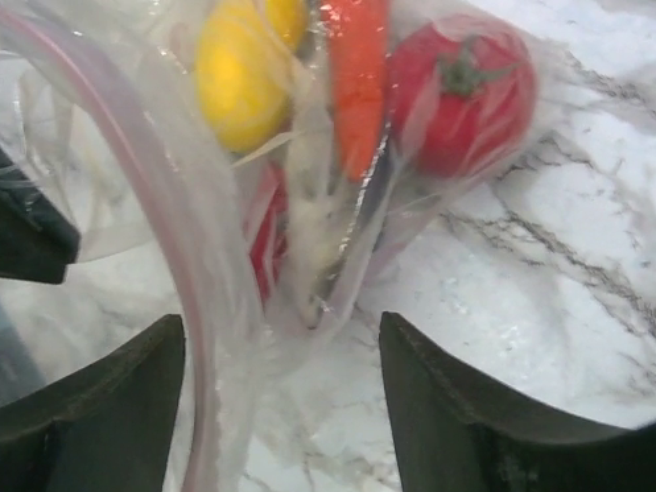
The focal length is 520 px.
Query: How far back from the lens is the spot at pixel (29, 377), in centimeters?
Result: It's 33.9 cm away.
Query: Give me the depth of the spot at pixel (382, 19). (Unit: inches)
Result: About 9.8 in.
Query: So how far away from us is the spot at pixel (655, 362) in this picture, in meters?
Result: That's 0.288 m.
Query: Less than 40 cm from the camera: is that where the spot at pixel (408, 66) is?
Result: yes
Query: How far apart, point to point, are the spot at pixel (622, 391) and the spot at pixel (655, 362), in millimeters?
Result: About 24 mm.
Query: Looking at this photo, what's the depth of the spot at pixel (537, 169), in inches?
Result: 12.0 in.
